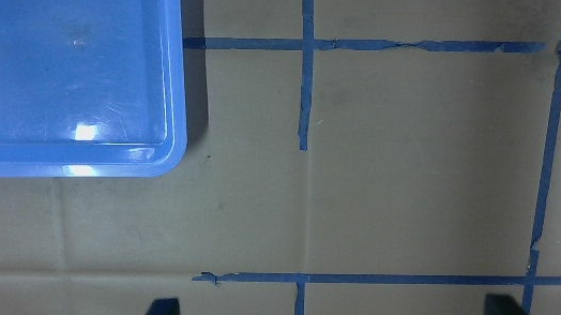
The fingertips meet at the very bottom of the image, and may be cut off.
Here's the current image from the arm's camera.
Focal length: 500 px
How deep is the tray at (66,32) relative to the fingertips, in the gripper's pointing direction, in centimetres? Around 31.5 cm to go.
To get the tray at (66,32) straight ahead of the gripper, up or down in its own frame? The gripper should go up.
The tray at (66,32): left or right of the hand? The answer is left.
